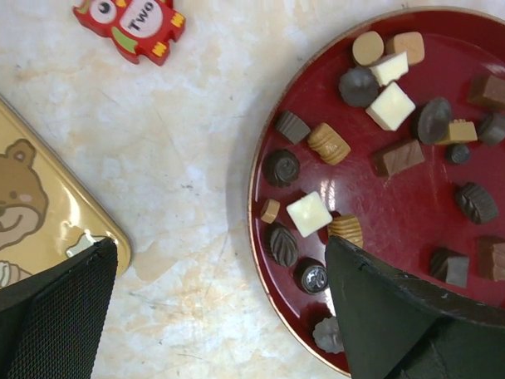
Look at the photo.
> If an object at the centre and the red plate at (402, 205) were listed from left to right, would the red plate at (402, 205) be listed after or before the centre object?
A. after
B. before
A
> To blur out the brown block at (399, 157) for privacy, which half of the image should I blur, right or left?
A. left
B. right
B
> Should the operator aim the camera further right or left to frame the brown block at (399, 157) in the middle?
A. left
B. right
B
